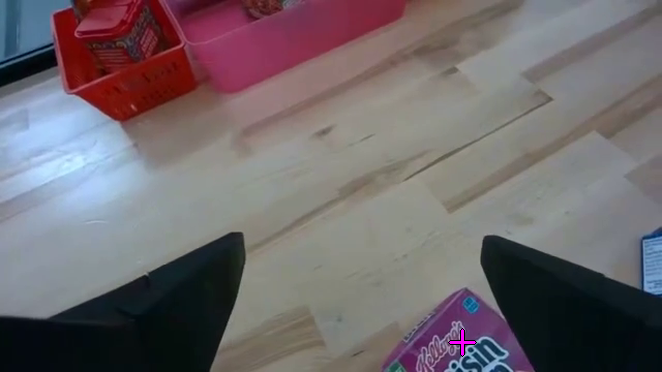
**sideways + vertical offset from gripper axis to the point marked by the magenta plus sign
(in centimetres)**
5.9 centimetres to the right, 8.4 centimetres down.

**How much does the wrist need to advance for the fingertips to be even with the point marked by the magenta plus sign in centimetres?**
4.4 centimetres.

